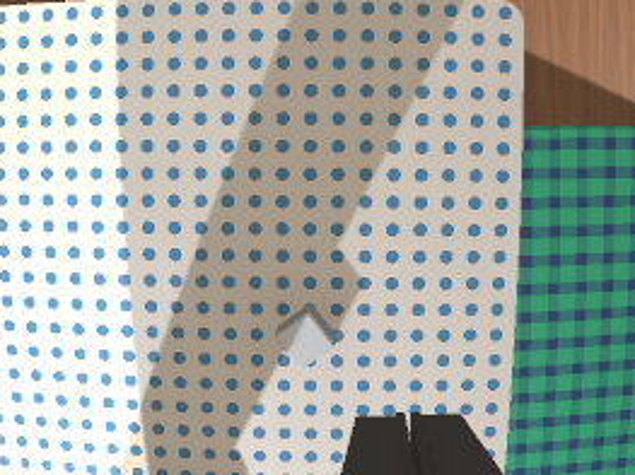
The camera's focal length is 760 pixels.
Does pixel column 206, row 321 sit beyond the 30 cm mark from the camera?
Answer:
Yes.
If I'm looking through this camera, how far away is the cube at column 305, row 336 (centimetres)? Digits only.
Answer:
37.0
What distance separates pixel column 15, row 249 from the camera (centimetres)? Digits only.
Answer:
38.9
